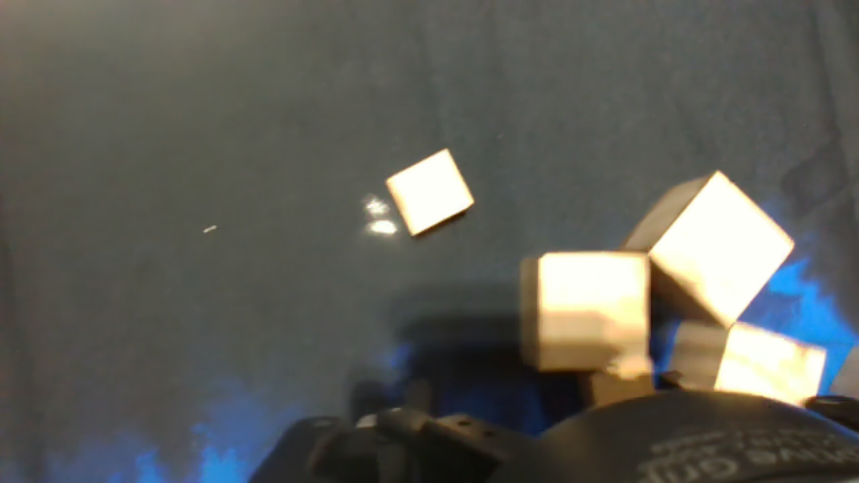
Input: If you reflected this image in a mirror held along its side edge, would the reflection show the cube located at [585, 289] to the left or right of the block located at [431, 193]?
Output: left
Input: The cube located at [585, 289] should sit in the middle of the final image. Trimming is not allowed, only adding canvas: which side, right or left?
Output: right
